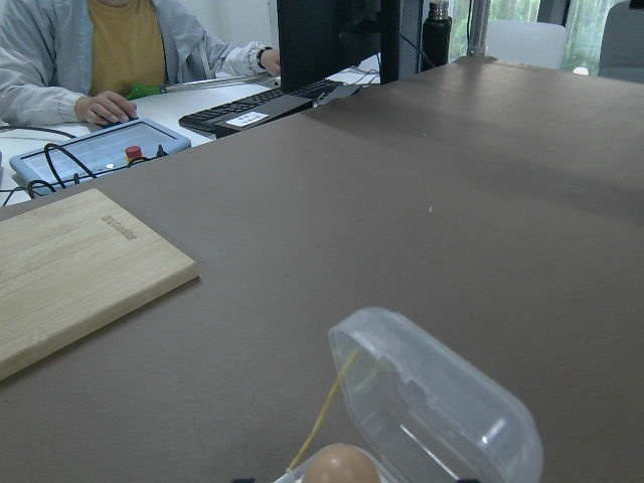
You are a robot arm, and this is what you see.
(1) Depth comparison between point (48, 328) and the lid at (433, 403): which is farther?
Solution: point (48, 328)
(2) What's the depth of point (113, 368) in this frame? (in cm) Just the number.
Solution: 36.6
(3) Is point (211, 367) or point (448, 389) the nearer one?
Solution: point (448, 389)
(4) Out of point (616, 266) and point (174, 50), which is closer in?
Solution: point (616, 266)
(5) Does point (72, 266) sit beyond the 90 centimeters mark from the camera? Yes or no?
Solution: no
